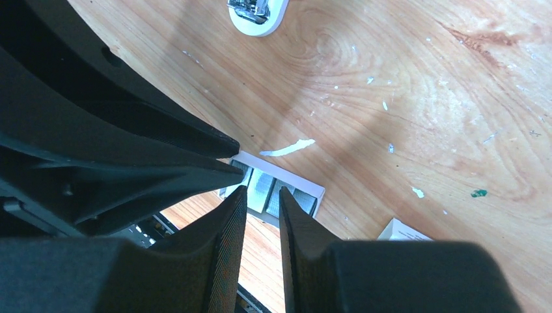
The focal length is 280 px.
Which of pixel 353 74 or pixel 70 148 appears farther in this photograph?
pixel 353 74

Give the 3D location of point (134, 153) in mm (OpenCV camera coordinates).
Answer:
(-50, 0, 100)

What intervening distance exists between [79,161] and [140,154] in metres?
0.023

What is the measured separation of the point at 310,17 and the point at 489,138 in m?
0.097

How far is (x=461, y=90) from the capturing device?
0.119 meters

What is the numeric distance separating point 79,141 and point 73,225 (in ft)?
0.169

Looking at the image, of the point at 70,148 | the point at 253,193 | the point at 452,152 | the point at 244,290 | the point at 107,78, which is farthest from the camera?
the point at 244,290

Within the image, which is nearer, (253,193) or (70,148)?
(70,148)

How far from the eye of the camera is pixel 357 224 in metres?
0.157

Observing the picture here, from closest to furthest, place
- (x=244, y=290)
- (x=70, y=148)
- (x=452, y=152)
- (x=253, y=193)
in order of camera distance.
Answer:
(x=70, y=148) < (x=452, y=152) < (x=253, y=193) < (x=244, y=290)

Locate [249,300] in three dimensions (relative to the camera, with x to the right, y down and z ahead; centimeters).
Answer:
(-1.8, 10.9, 20.9)

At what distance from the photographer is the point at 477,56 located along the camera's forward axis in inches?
4.48

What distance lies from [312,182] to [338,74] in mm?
60

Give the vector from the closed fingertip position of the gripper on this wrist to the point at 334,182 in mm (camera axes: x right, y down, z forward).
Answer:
(39, -4, 5)

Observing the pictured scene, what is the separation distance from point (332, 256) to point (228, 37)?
143 mm

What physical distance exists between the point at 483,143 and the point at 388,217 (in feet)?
0.185

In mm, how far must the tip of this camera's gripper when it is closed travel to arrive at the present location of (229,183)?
19

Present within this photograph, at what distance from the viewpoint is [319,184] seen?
15.8 centimetres

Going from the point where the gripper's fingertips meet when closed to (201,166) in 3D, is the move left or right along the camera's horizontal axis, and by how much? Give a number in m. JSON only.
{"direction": "left", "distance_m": 0.027}

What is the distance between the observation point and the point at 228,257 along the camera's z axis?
0.298 ft

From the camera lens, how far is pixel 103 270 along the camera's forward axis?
0.103 ft

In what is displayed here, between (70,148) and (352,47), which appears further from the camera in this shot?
(352,47)

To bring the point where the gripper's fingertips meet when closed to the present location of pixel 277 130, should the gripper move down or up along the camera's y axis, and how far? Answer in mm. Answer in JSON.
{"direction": "up", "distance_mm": 33}

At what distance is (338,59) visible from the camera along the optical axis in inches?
5.29

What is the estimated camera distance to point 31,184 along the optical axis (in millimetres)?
86

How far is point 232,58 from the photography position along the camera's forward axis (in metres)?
0.154

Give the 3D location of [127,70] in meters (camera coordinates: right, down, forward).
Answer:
(-0.059, -0.034, 0.113)
